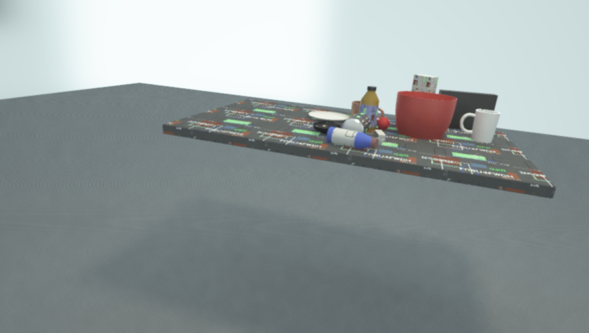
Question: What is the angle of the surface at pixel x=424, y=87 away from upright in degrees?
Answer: 0 degrees

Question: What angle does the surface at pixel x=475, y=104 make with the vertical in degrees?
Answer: 0 degrees

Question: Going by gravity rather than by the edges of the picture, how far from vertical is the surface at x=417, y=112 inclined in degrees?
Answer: 4 degrees

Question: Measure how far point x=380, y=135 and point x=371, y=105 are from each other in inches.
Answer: 5 inches

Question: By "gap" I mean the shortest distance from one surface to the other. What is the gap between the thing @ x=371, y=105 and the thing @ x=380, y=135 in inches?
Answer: 2 inches

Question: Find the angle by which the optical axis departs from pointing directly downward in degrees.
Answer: 71 degrees

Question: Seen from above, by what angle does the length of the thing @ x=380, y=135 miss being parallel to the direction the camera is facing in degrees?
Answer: 0 degrees

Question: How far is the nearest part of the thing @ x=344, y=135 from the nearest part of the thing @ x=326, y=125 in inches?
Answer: 2 inches

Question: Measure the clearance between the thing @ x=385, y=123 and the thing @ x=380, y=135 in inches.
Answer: 3 inches

